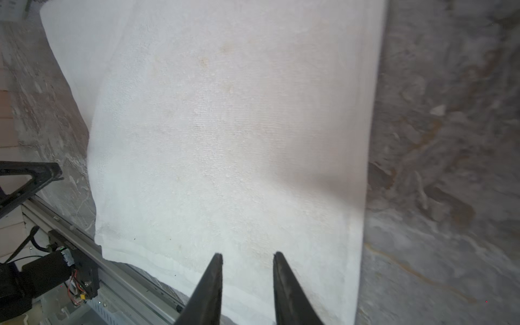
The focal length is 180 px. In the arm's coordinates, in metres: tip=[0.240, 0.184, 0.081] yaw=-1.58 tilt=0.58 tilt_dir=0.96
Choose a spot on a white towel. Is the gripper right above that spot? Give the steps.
White towel: at (224, 93)
Spot straight below the gripper: (284, 212)
Gap right in the image: about -0.054 m
Gap up in the image: about 0.094 m
Image right, in the arm's axes = (cos(yaw), sin(yaw)) = (cos(-1.58), sin(-1.58)) = (-0.009, -1.000)
Image up, in the arm's axes = (-sin(yaw), cos(yaw)) = (1.000, -0.009)
Move = gap right * image right + gap up * image up = -0.054 * (-0.009, -1.000) + 0.094 * (1.000, -0.009) = (0.094, 0.053) m
Target = tip + move = (0.240, 0.184) + (0.094, 0.053) = (0.334, 0.237) m
Length of the move = sqrt(0.094^2 + 0.053^2) = 0.108 m
Lined up (within 0.02 m)? 0.108 >= 0.02, so no
